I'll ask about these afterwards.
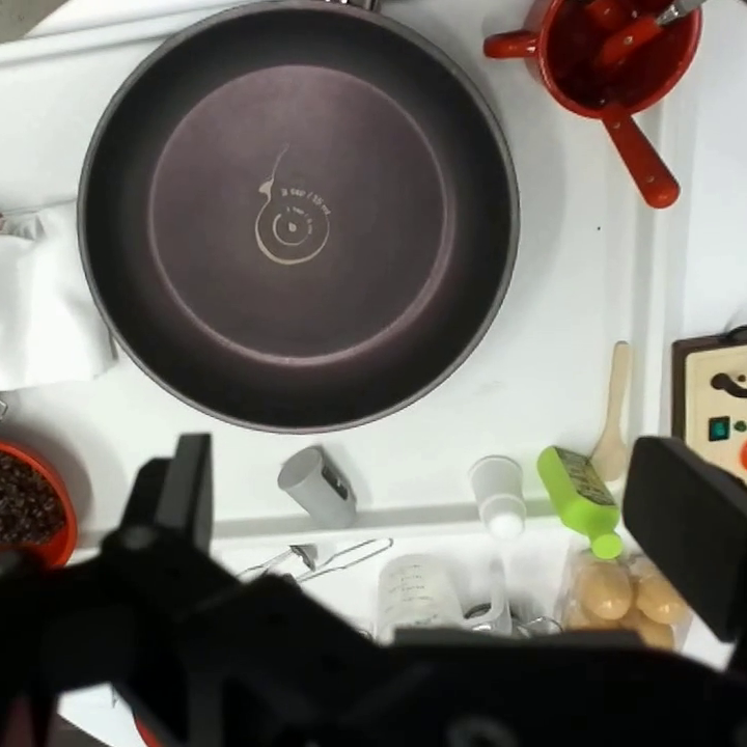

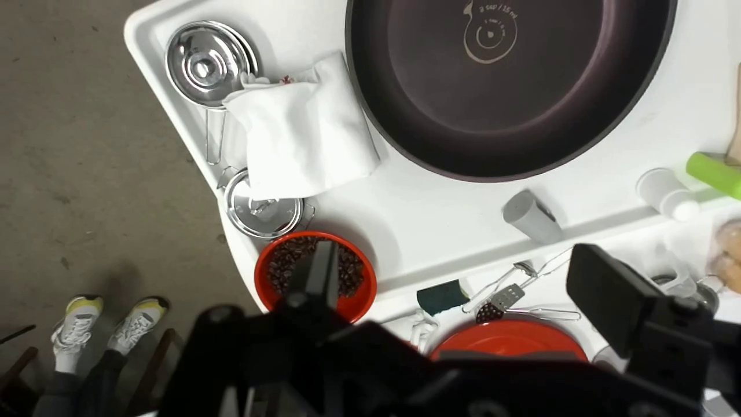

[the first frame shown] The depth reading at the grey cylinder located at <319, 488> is 0.643 m.
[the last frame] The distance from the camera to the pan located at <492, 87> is 0.487 m.
